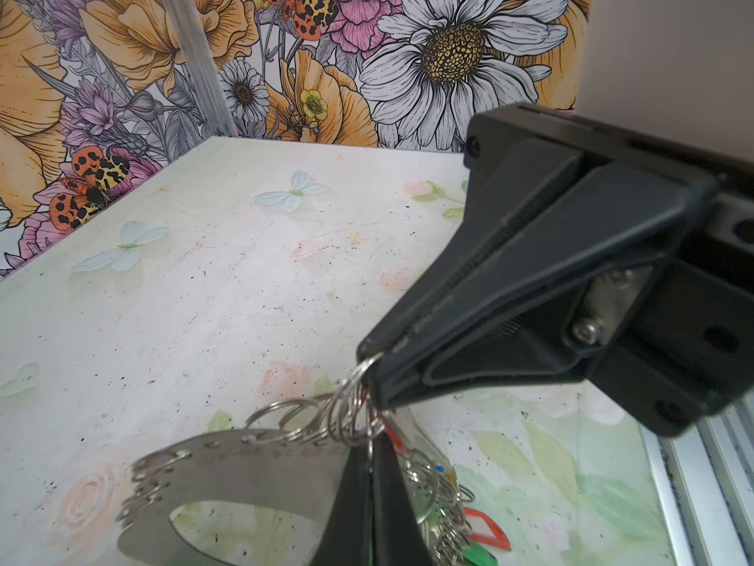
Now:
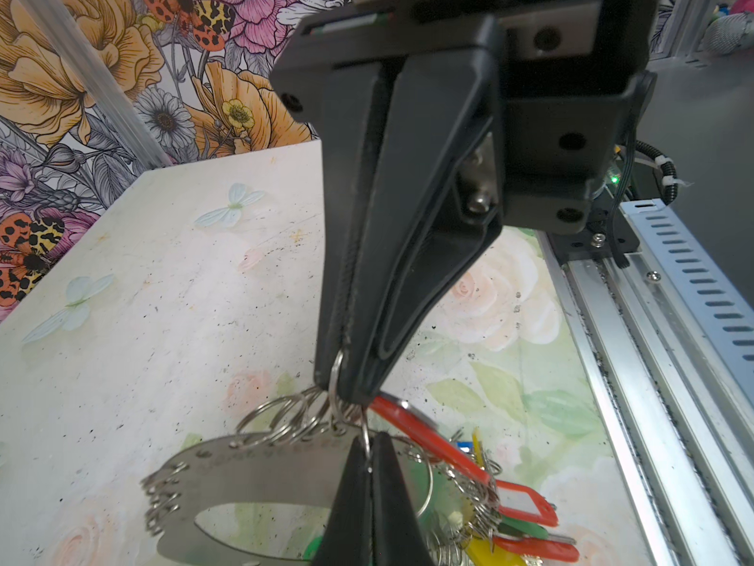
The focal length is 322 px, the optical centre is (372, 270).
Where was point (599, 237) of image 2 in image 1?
hidden
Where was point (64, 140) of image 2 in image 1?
[149, 89]
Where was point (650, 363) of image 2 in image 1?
[723, 479]
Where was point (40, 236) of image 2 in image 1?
[106, 172]
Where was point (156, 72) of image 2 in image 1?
[248, 46]
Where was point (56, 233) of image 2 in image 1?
[120, 173]
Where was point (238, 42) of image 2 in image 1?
[333, 38]
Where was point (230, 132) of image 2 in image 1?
[301, 119]
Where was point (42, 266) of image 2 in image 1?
[101, 201]
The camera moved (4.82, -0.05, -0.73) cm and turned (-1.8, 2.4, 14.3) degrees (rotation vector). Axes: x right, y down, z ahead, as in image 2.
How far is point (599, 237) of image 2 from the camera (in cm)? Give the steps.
In image 1: hidden, so can't triangulate
Depth: about 30.7 cm
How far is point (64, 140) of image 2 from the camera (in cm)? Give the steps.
In image 1: (149, 89)
Lens distortion: small, but non-square pixels can throw off triangulation
Depth: about 58.1 cm
